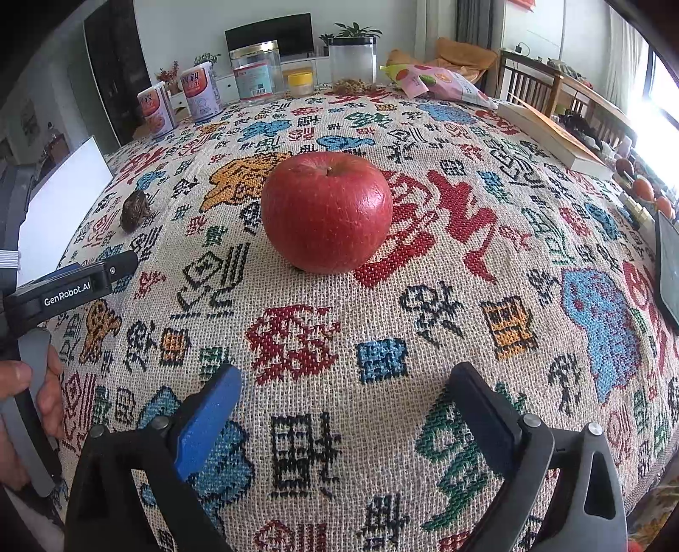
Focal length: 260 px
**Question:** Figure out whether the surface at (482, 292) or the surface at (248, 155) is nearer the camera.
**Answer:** the surface at (482, 292)

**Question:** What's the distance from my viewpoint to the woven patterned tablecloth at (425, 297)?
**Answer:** 135 mm

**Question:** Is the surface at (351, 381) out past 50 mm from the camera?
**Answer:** yes

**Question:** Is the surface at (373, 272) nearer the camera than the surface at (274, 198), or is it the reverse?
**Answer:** the surface at (274, 198)

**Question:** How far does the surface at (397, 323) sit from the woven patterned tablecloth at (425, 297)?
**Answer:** 23 mm

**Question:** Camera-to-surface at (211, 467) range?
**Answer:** 90 mm

